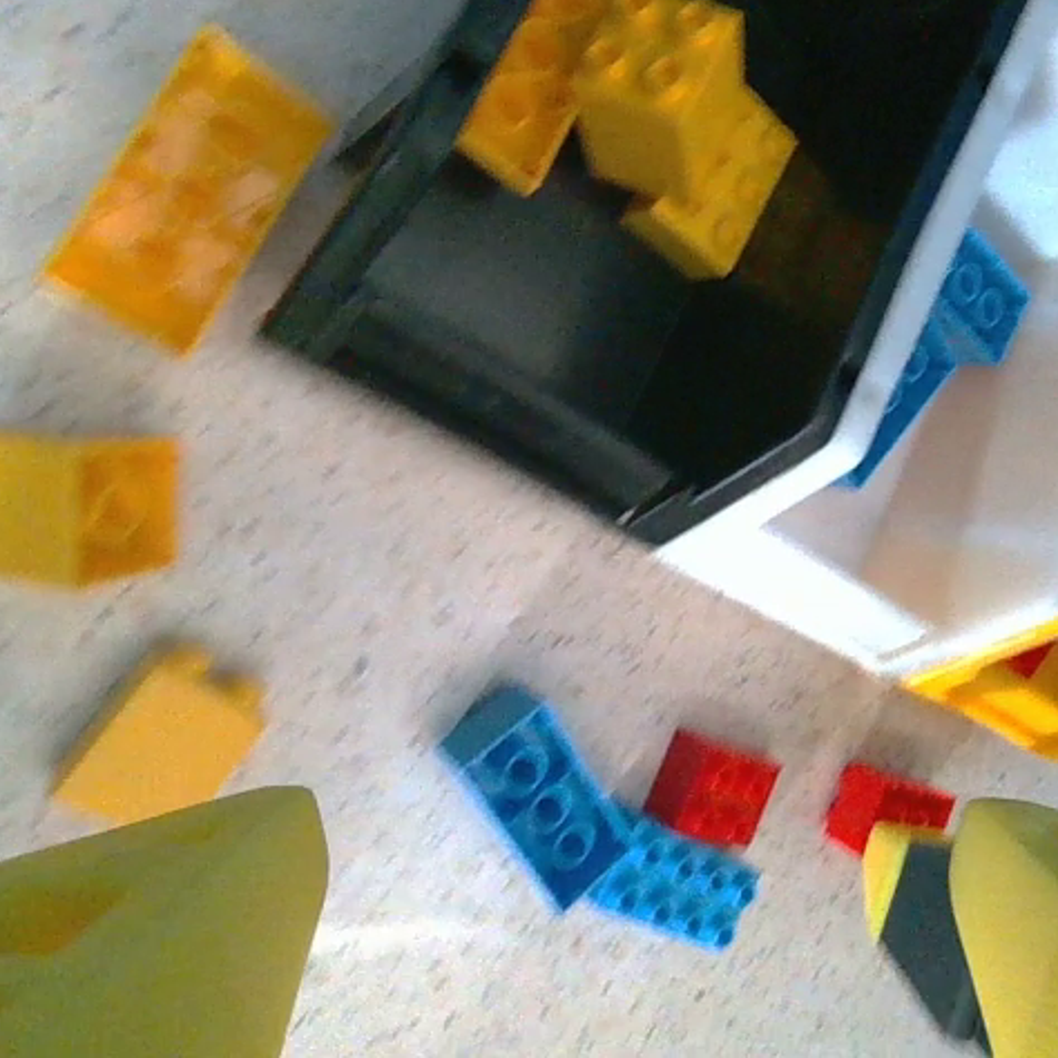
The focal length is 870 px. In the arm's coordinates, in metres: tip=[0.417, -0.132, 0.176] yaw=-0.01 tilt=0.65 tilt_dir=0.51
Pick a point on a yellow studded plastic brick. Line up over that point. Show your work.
Yellow studded plastic brick: pixel (61, 512)
Going straight down, the gripper lands at: (297, 566)
Offset right in the picture ~ -0.051 m
Offset up in the picture ~ 0.023 m
Picture right, in the arm's axes = (cos(yaw), sin(yaw)) = (cos(-0.01), sin(-0.01)) = (1.000, -0.010)
Picture up, in the arm's axes = (-sin(yaw), cos(yaw)) = (0.010, 1.000)
Move = offset right * picture right + offset up * picture up = -0.051 * (1.000, -0.010) + 0.023 * (0.010, 1.000) = (-0.051, 0.024) m
Target = tip + move = (0.417, -0.132) + (-0.051, 0.024) = (0.366, -0.108) m
Length of the move = sqrt((-0.051)**2 + 0.024**2) = 0.056 m
Lined up to begin with (within 0.02 m)? 0.056 >= 0.02, so no
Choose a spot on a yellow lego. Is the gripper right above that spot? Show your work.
Yellow lego: pixel (170, 231)
Going straight down, the gripper lands at: (297, 566)
Offset right in the picture ~ -0.026 m
Offset up in the picture ~ 0.081 m
Picture right, in the arm's axes = (cos(yaw), sin(yaw)) = (cos(-0.01), sin(-0.01)) = (1.000, -0.010)
Picture up, in the arm's axes = (-sin(yaw), cos(yaw)) = (0.010, 1.000)
Move = offset right * picture right + offset up * picture up = -0.026 * (1.000, -0.010) + 0.081 * (0.010, 1.000) = (-0.025, 0.081) m
Target = tip + move = (0.417, -0.132) + (-0.025, 0.081) = (0.392, -0.051) m
Length of the move = sqrt((-0.025)**2 + 0.081**2) = 0.085 m
Lined up (within 0.02 m)? 0.085 >= 0.02, so no
